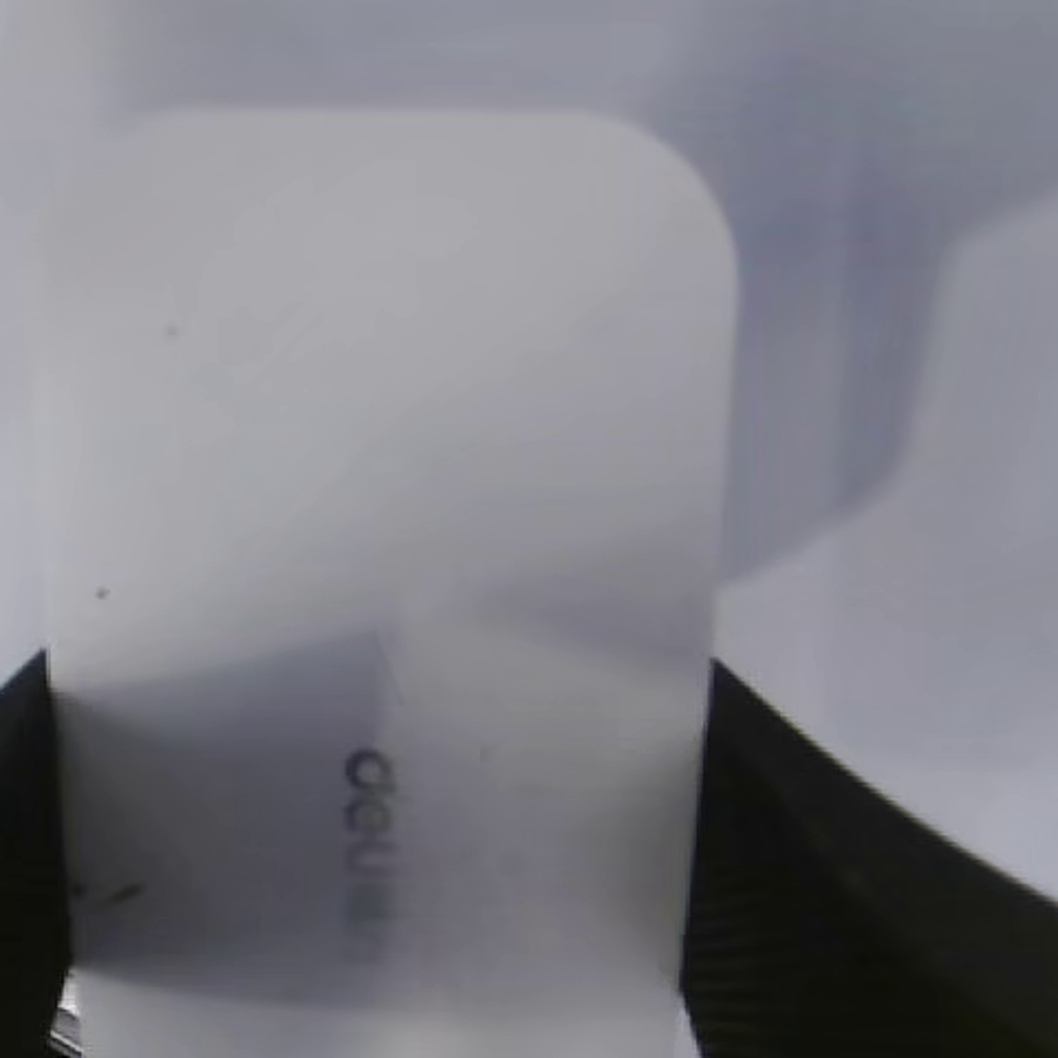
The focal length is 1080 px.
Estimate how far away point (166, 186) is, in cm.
9.2
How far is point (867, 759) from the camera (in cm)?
20.2
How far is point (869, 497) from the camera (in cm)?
18.5
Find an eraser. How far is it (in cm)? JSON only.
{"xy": [378, 594], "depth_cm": 9.5}
